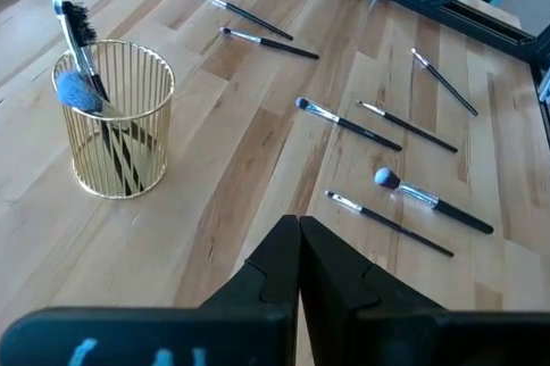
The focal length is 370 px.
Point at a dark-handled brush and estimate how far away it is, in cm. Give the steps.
Pixel: (386, 179)
Edge pixels: (376, 172), (492, 230)
Apparent span = √((492 − 376)² + (230 − 172)²) = 130 px
True span ≈ 14.7 cm
Distance from the camera = focal length × true span ÷ apparent span = 370 × 14.7 ÷ 130 = 41.8 cm
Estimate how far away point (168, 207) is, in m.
0.324
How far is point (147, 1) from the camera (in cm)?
47.6
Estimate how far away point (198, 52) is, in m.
0.447
